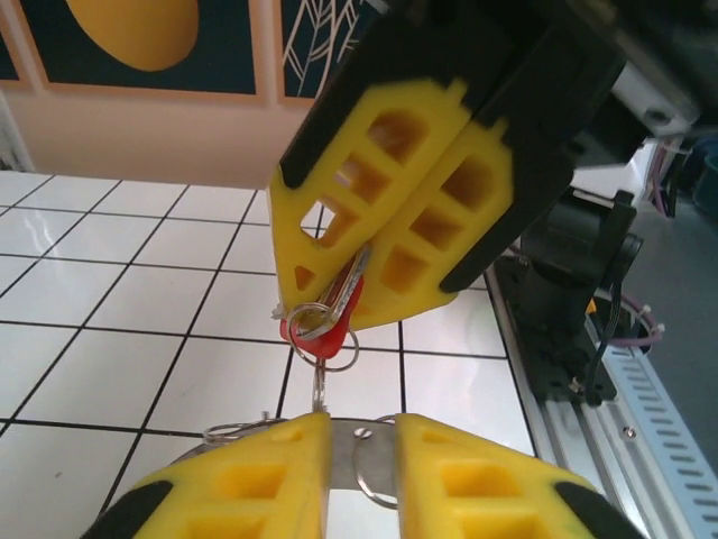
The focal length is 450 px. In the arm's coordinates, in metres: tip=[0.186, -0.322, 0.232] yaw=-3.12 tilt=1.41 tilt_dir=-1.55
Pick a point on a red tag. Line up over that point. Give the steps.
Red tag: at (331, 340)
Where the gripper would land: (362, 443)
Offset right in the picture: about -0.008 m
Offset up in the picture: about 0.014 m
Picture right, in the arm's axes = (cos(yaw), sin(yaw)) = (cos(-3.12), sin(-3.12)) = (-1.000, -0.022)
Picture up, in the arm's axes = (-sin(yaw), cos(yaw)) = (0.022, -1.000)
Move = offset right * picture right + offset up * picture up = -0.008 * (-1.000, -0.022) + 0.014 * (0.022, -1.000) = (0.008, -0.014) m
New position = tip + move = (0.186, -0.322) + (0.008, -0.014) = (0.194, -0.336) m
Distance to move = sqrt(0.008^2 + (-0.014)^2) = 0.016 m
Lined up before the move (within 0.02 m)? 0.016 < 0.02, so yes
